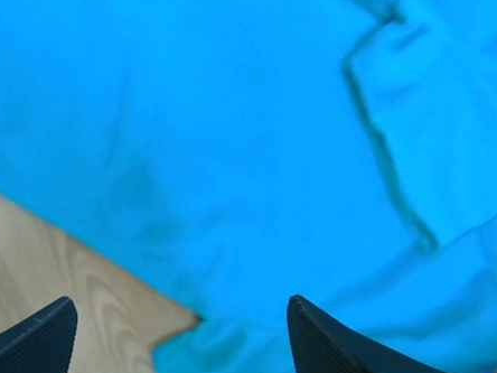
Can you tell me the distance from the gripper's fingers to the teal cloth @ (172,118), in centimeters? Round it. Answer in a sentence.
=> Measured at the fingertips, my distance to the teal cloth @ (172,118) is 17 centimeters.
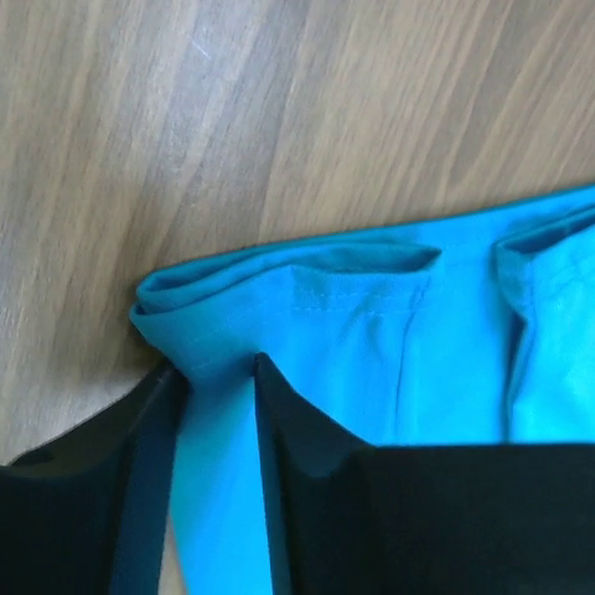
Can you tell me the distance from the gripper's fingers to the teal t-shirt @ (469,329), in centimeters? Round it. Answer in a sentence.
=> Measured at the fingertips, my distance to the teal t-shirt @ (469,329) is 9 centimeters.
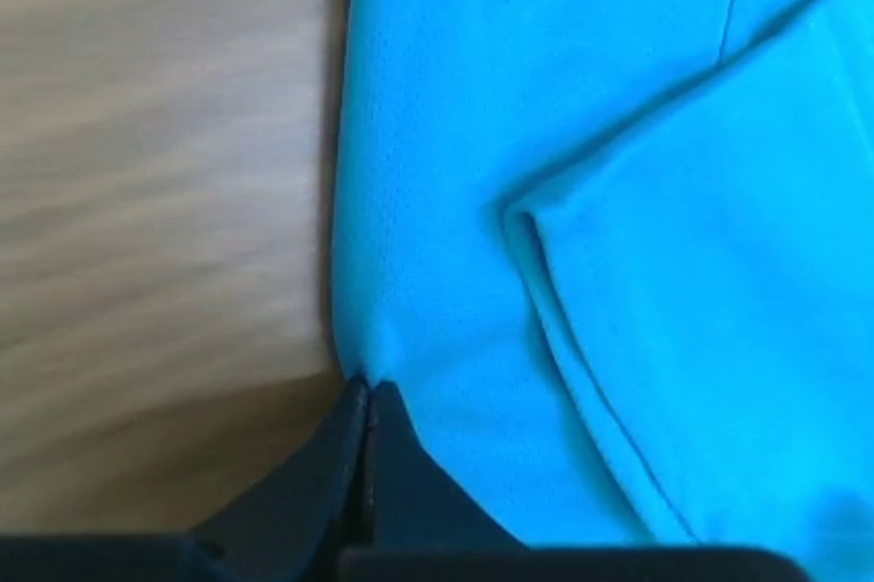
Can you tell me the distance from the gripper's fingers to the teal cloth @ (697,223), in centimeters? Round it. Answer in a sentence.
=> Measured at the fingertips, my distance to the teal cloth @ (697,223) is 8 centimeters.
